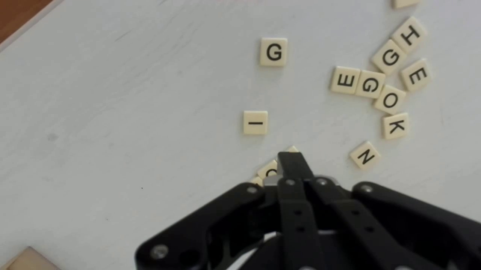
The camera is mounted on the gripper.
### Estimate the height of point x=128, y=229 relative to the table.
0.000 m.

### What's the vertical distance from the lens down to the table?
0.205 m.

